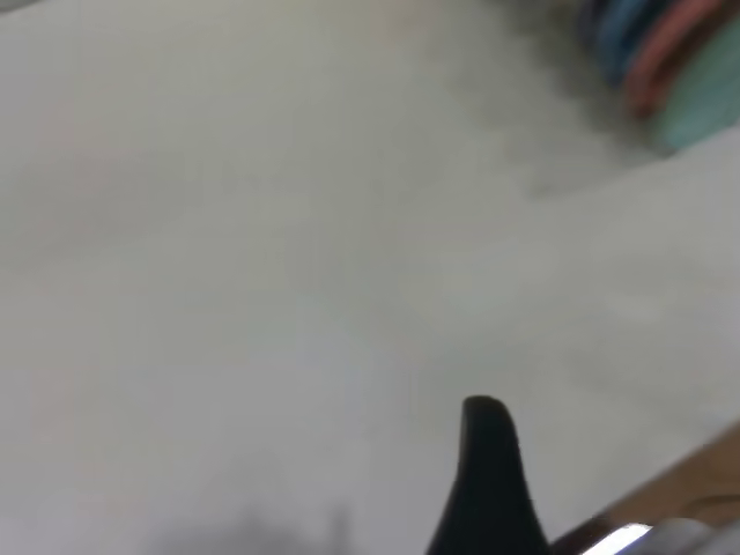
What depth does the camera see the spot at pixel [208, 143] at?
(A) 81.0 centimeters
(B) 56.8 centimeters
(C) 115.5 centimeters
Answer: B
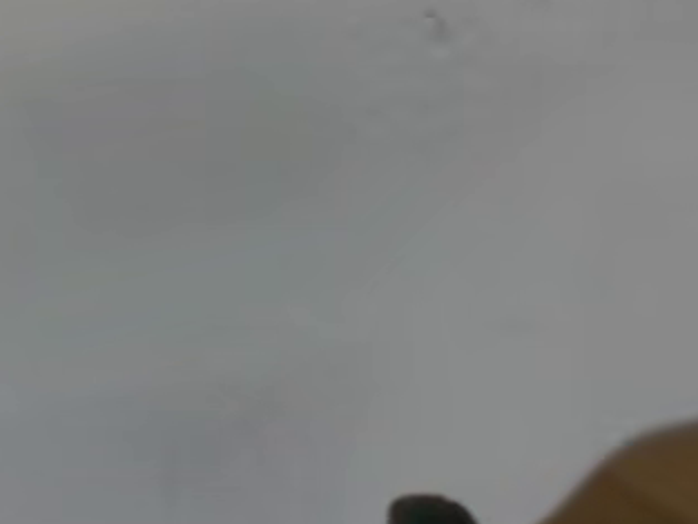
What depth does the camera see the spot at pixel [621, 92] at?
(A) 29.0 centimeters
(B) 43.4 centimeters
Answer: B
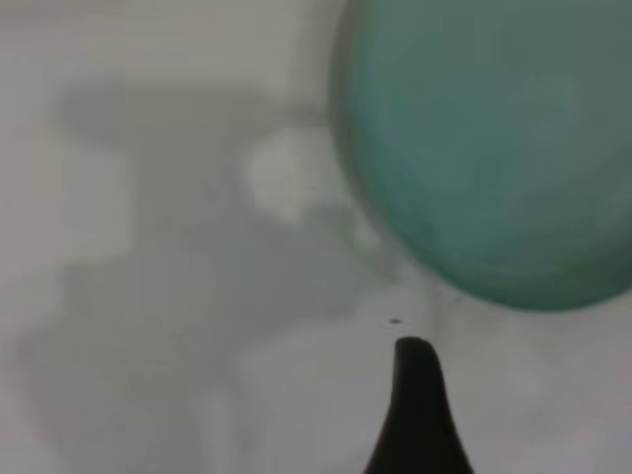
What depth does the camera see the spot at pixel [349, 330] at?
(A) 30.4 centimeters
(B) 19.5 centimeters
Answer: A
